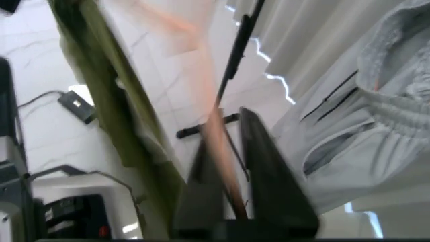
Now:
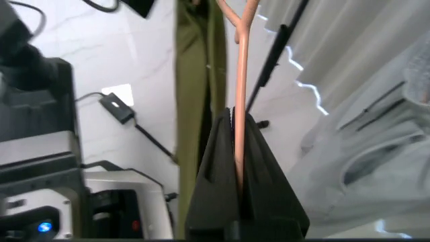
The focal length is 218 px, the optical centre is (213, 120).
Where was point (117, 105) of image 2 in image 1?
[79, 104]
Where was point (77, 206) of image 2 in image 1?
[20, 221]
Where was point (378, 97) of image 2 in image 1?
[336, 86]
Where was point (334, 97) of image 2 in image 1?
[302, 87]
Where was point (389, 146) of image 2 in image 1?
[345, 135]
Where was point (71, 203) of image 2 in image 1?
[11, 219]
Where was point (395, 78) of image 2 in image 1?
[351, 67]
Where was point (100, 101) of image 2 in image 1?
[59, 100]
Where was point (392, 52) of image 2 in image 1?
[350, 43]
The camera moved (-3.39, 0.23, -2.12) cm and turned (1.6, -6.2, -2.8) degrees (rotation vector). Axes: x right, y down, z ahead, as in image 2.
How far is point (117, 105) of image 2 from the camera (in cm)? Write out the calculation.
In image 1: (79, 104)
Lens distortion: small
Without the rotation = (79, 104) rotated by (-1.6, 6.2, 2.8) degrees = (111, 105)
Disparity in x = 111 - 117 = -6 px, too small to triangulate
Depth ~ 126.8 cm
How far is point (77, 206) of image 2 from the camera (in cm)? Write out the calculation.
In image 1: (20, 221)
Lens distortion: small
Without the rotation = (20, 221) rotated by (-1.6, 6.2, 2.8) degrees = (52, 211)
Disparity in x = 52 - 77 = -25 px
Pixels from centre = 52 - 213 = -161 px
Depth = (focal length * move right - pixels from centre * move ahead) / disparity = (218 * (-3.39) - (-161) * (-2.12)) / (-25) = (-739.02 - 341.32) / (-25) = -1080.34 / (-25) = 43.2 cm
